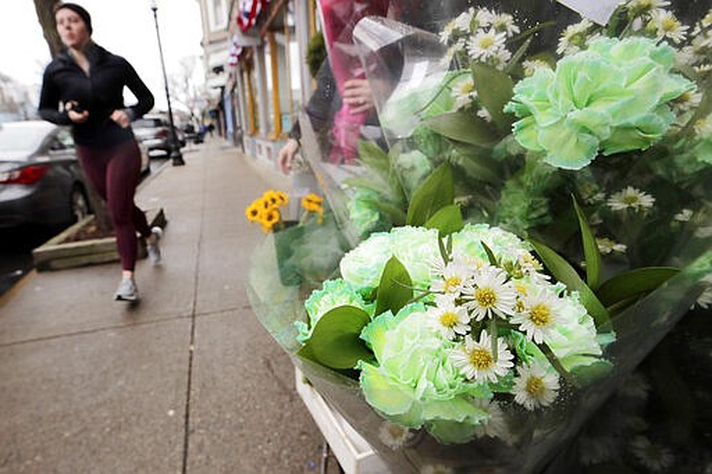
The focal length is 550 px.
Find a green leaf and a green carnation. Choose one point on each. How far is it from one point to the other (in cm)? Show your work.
Green leaf: at (588, 249), depth ~ 24.5 cm
Green carnation: at (598, 102), depth ~ 24.5 cm
Offset in the image plane ~ 6.6 cm
Depth offset = 24.5 - 24.5 = 0.0 cm
Straight-line distance = sqrt(offset in the image plane**2 + depth offset**2) = sqrt(6.6**2 + 0.0**2) = 6.6 cm
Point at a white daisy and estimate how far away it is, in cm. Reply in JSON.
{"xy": [483, 359], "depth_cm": 21.3}
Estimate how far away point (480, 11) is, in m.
0.299
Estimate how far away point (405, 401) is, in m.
0.223
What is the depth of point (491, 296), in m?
0.211
